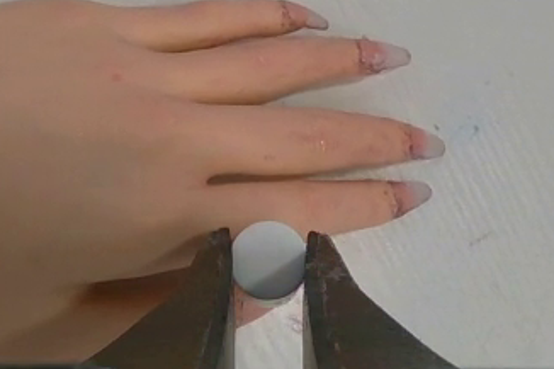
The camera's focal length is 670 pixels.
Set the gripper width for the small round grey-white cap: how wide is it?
1.3 centimeters
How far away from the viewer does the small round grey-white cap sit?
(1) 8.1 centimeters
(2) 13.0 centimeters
(2)
